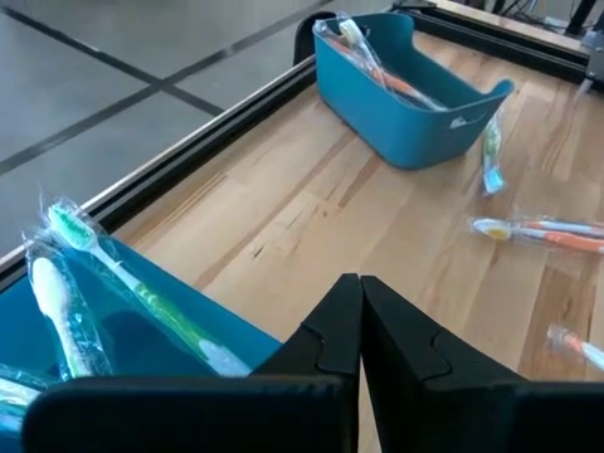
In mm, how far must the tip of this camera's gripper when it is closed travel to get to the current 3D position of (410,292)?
223

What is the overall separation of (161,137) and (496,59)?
4.922ft

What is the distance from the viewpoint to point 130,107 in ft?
6.40

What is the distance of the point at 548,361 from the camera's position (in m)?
0.28

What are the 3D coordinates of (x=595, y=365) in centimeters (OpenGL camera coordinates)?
(20.6, -9.7, -27.1)

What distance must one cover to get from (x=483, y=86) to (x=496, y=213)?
0.859 ft

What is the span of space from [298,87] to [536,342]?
0.38 metres

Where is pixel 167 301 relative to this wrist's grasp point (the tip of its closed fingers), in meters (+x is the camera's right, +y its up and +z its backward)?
(-0.094, -0.024, -0.134)

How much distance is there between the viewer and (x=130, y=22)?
2.58 m

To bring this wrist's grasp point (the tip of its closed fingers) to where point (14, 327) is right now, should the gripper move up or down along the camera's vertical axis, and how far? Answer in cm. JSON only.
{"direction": "down", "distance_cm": 3.2}

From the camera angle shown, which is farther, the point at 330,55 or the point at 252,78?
the point at 252,78

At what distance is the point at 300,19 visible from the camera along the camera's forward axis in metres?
2.82

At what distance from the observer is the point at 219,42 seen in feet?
8.15

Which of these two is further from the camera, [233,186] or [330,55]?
[330,55]

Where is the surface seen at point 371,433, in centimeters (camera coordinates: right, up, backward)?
(4.3, -12.7, -24.5)

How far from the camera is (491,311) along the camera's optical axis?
31.0 centimetres

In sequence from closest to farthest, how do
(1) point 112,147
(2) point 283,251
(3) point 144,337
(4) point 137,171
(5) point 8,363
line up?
(5) point 8,363
(3) point 144,337
(2) point 283,251
(4) point 137,171
(1) point 112,147

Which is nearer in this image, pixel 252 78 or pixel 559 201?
pixel 559 201

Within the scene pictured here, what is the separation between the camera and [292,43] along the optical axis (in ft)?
8.35

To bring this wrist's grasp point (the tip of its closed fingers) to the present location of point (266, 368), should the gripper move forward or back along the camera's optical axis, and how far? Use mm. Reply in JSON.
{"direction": "back", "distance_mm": 47}

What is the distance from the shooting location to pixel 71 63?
2.18m

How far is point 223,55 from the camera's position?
237.5 centimetres

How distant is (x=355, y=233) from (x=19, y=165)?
172.3 cm

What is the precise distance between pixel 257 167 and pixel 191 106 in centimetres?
173.5

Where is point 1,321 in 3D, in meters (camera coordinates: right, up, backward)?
(-0.152, -0.048, -0.212)

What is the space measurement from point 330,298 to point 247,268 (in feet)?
0.79

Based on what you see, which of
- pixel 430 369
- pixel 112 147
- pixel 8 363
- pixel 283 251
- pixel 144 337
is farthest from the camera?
pixel 112 147
